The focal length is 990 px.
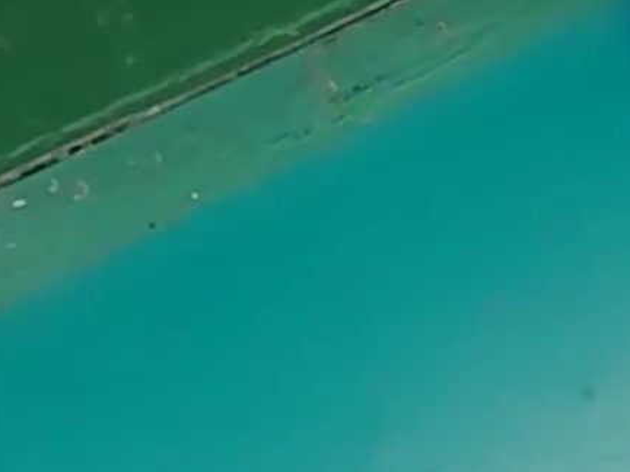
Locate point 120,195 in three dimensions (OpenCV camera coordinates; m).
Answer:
(-0.062, -0.013, 0.343)

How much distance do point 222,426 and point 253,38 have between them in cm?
14.3

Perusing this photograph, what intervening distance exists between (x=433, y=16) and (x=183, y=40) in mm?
91

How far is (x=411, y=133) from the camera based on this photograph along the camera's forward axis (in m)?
0.343

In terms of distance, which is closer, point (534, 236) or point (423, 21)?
point (534, 236)

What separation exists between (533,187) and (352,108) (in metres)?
0.070

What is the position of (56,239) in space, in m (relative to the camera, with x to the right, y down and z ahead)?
(-0.081, 0.002, 0.337)

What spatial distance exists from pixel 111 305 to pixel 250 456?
6.5cm

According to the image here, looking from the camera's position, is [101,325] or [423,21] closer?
[101,325]

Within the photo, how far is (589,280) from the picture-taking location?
1.023 feet

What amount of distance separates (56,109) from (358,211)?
0.367 ft

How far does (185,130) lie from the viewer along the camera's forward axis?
0.351m

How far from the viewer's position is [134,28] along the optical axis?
1.233 feet

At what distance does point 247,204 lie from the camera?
1.108ft

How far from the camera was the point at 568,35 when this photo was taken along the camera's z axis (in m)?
0.352

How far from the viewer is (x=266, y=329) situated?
31.8 cm

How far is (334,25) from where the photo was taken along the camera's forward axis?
14.48 inches

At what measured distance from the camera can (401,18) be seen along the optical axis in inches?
14.42

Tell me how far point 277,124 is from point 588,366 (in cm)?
13.5

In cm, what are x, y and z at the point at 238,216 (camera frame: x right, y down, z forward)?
(-2.4, -0.6, 33.6)
